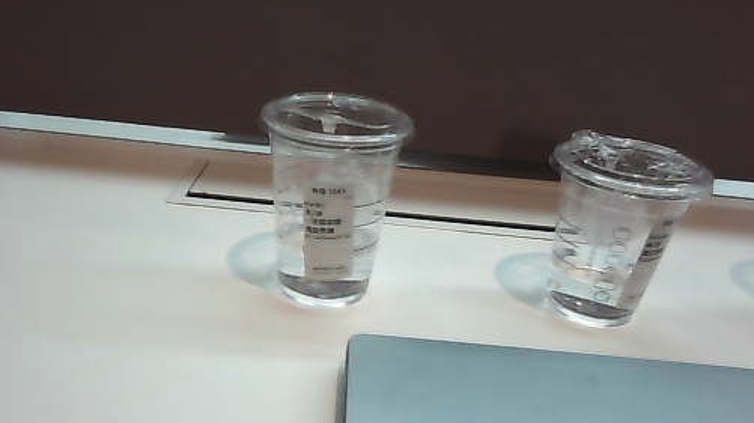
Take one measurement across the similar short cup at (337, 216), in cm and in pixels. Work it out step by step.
Actual size ≈ 13.8 cm
Endpoints: (337, 94), (337, 304)
Size in pixels = 304 − 94 = 210 px
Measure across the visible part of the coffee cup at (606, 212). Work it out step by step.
Actual size ≈ 12.0 cm
Endpoints: (551, 299), (651, 143)
Size in pixels = √((651 − 551)² + (299 − 143)²) = 185 px
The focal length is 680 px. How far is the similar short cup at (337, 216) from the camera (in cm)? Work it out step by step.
Distance from the camera = focal length × actual size ÷ size in pixels = 680 × 13.8 ÷ 210 = 44.7 cm
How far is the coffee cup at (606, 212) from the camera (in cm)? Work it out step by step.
Distance from the camera = focal length × actual size ÷ size in pixels = 680 × 12.0 ÷ 185 = 44.1 cm
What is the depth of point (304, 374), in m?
0.39
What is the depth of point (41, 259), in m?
0.49
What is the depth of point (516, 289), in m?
0.50
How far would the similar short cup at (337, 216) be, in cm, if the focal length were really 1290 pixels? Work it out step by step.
Distance from the camera = focal length × actual size ÷ size in pixels = 1290 × 13.8 ÷ 210 = 84.8 cm
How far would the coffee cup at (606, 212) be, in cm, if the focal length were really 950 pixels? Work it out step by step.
Distance from the camera = focal length × actual size ÷ size in pixels = 950 × 12.0 ÷ 185 = 61.6 cm
